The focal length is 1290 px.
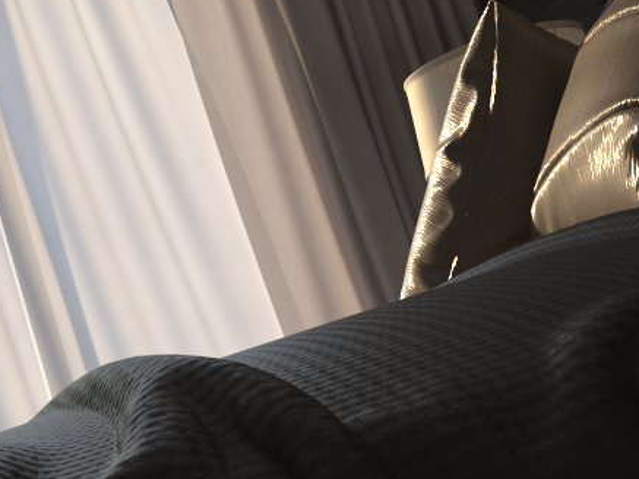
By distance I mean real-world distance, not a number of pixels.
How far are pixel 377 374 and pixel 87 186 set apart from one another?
3361 mm

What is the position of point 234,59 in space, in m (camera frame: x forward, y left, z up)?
(3.98, 0.26, 0.55)

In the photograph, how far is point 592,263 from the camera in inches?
22.6

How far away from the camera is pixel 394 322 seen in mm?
568

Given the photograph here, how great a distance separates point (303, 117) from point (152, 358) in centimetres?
344

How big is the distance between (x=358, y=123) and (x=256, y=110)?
318 millimetres

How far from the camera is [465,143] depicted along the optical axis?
162 centimetres

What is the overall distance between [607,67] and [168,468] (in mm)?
990

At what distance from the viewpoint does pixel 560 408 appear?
0.40m

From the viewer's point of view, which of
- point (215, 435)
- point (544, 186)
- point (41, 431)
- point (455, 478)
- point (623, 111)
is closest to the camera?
point (455, 478)

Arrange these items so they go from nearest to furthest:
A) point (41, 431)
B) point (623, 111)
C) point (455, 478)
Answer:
point (455, 478) < point (41, 431) < point (623, 111)

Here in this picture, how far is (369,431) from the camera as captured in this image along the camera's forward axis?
0.41m

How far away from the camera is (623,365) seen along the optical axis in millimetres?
418

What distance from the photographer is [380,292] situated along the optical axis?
383 cm

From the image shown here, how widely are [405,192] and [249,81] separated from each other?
0.59 m

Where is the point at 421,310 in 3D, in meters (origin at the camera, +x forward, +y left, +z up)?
(0.58, -0.05, -0.03)

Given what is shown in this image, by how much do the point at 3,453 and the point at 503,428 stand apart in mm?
178

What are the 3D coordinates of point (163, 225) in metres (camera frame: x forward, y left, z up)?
(3.81, 0.46, 0.04)

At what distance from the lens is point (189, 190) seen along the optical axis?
3.84m

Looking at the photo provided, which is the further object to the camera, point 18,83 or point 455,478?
point 18,83

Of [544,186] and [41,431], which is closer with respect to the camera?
[41,431]

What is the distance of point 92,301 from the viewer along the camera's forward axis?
3704mm
